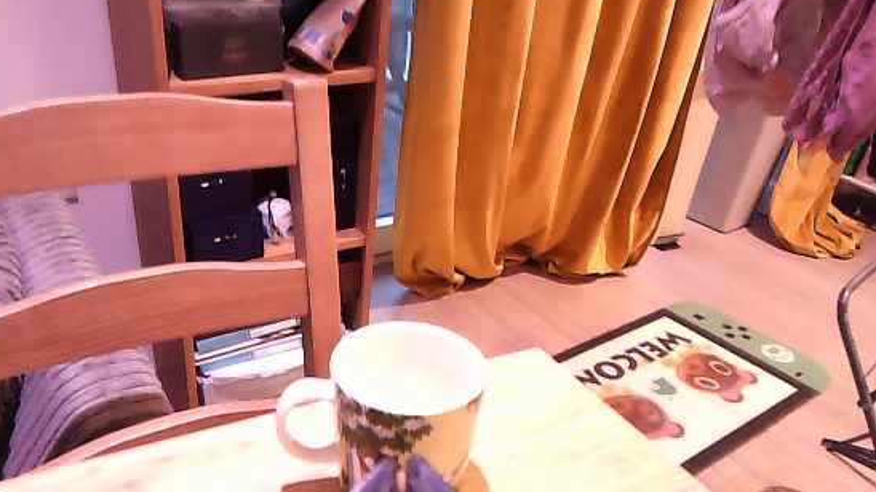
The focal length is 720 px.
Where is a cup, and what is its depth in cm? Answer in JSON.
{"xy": [406, 384], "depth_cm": 42.2}
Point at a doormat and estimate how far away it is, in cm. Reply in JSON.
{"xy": [694, 377], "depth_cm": 178.4}
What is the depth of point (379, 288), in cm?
209.5
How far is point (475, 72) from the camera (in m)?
1.708
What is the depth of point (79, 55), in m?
1.284
